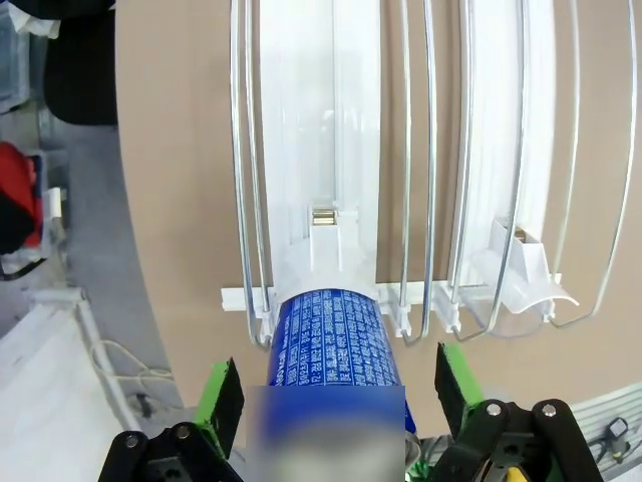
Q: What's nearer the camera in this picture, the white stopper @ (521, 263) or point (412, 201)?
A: The white stopper @ (521, 263)
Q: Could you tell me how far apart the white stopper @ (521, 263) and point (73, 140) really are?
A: Around 138.1 centimetres
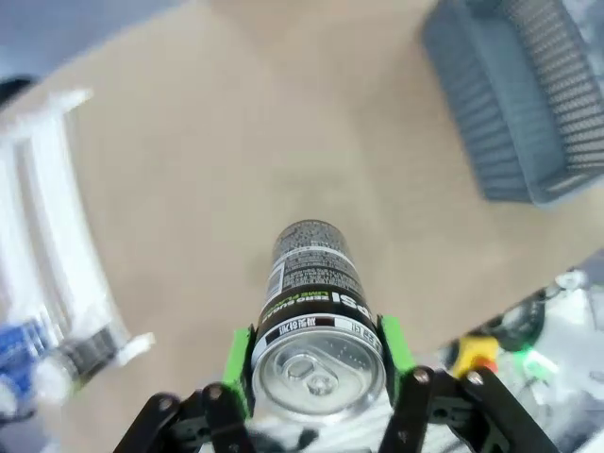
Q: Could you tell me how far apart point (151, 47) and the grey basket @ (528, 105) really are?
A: Around 57.4 centimetres
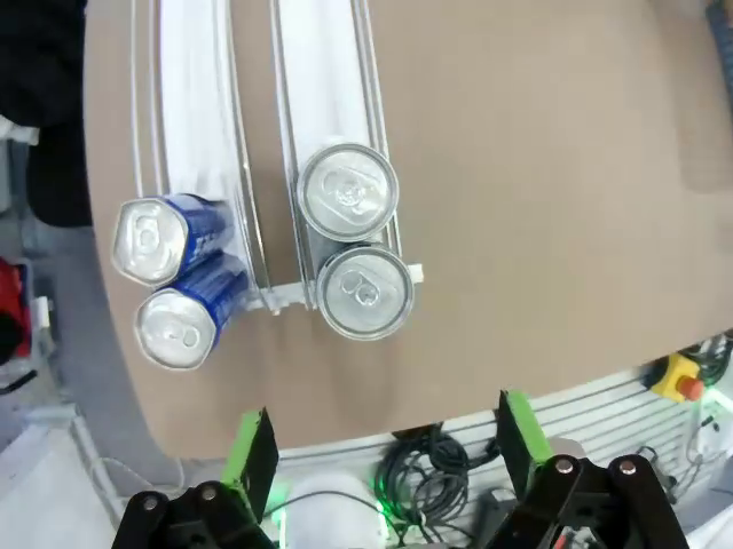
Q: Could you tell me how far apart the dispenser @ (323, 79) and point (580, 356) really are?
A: Around 39.1 centimetres
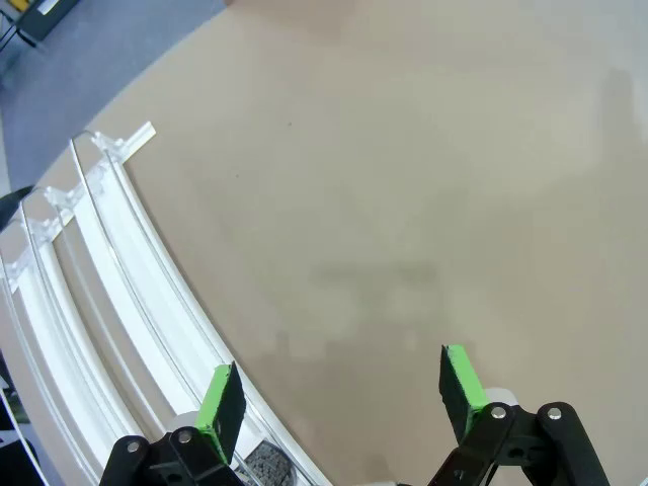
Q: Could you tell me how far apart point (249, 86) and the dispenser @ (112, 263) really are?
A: Around 18.5 centimetres
